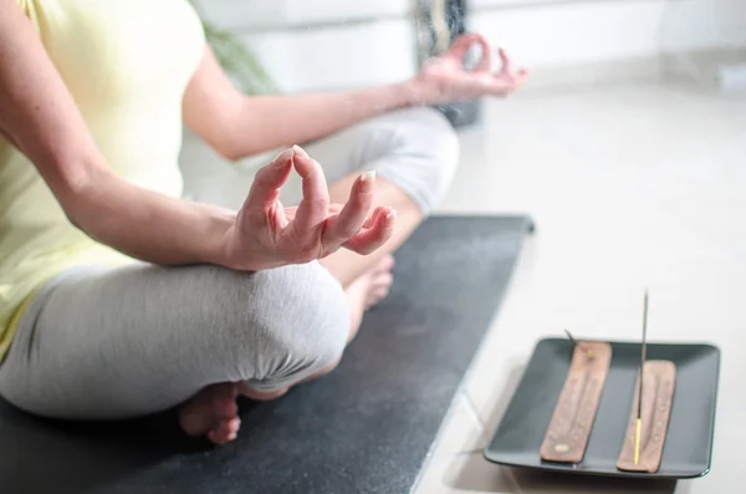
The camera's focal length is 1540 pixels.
Query: At what distance from the camera does the incense stick seen at (642, 377) appear?
Result: 1.81 metres
Query: How long does the incense stick seen at (642, 377) measure from end to end?
Result: 0.19 metres
